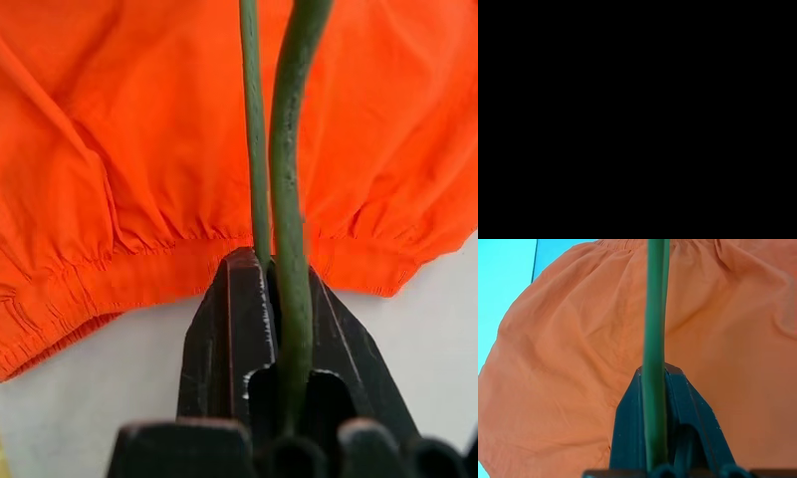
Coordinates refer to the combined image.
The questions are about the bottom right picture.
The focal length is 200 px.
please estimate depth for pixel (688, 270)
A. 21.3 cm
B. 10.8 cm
A
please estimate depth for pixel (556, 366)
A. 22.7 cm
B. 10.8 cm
A
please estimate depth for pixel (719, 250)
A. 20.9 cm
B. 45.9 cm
A
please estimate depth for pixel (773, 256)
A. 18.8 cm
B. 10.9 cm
A
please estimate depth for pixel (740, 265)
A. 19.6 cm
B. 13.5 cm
A
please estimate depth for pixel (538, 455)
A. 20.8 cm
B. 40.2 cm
A
